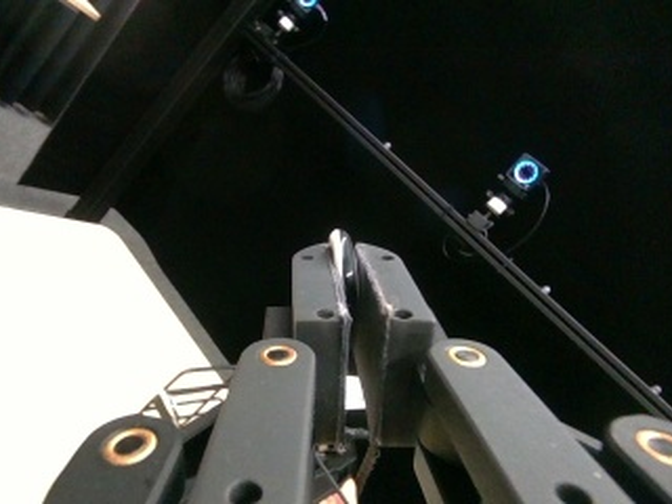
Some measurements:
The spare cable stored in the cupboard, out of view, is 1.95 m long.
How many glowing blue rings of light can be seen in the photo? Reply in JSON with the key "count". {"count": 2}
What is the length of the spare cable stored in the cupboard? The spare cable is 1.95 m long.
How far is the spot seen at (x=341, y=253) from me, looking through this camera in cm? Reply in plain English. Estimated at 10.6 cm.
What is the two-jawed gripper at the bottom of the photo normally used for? It is normally used for grasping and holding objects.
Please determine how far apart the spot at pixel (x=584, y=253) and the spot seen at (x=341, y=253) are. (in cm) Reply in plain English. Close to 118.1 cm.
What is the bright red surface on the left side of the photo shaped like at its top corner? The surface on the left is white, not red, and its top corner is rounded.
